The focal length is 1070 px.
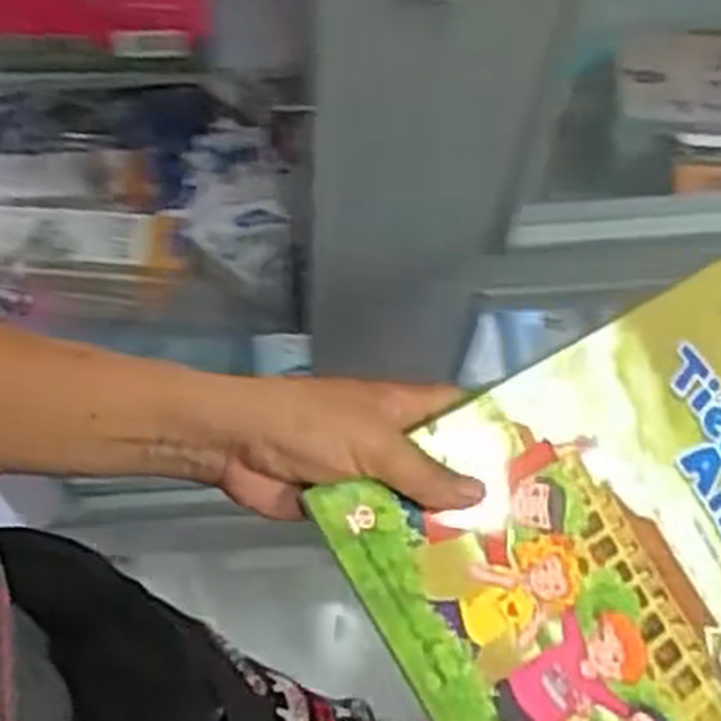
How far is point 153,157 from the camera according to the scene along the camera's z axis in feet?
2.568

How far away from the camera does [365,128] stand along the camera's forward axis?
1.775 ft

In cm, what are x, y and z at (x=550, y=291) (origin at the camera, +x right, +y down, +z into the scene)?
(13.1, -4.9, 75.3)

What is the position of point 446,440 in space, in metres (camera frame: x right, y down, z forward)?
(0.038, 0.036, 0.490)

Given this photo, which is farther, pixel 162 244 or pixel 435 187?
pixel 162 244

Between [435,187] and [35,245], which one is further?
[35,245]

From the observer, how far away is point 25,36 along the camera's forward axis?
499 millimetres

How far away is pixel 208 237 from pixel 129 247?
5.6 cm

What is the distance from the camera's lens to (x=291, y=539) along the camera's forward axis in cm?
125.2

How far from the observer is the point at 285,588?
4.654 ft

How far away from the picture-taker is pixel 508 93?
20.17 inches

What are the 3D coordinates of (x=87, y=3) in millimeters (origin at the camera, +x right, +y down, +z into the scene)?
(-128, -167, 484)

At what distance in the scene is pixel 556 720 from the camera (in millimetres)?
470

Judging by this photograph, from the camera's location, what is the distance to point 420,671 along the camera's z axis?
454 mm

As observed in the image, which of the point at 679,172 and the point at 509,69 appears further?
the point at 679,172

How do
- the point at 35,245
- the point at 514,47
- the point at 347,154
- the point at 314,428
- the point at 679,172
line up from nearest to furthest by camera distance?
the point at 314,428 < the point at 514,47 < the point at 347,154 < the point at 35,245 < the point at 679,172

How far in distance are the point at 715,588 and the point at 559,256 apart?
25.2 cm

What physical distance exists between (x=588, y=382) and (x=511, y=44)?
16.3 centimetres

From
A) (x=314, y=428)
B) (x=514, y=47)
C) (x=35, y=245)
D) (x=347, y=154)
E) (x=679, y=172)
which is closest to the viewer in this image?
(x=314, y=428)

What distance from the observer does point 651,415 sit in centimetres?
53.6

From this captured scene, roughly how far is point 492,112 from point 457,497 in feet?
0.619

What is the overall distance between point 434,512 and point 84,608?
15.4cm

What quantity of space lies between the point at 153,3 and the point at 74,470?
0.717 feet
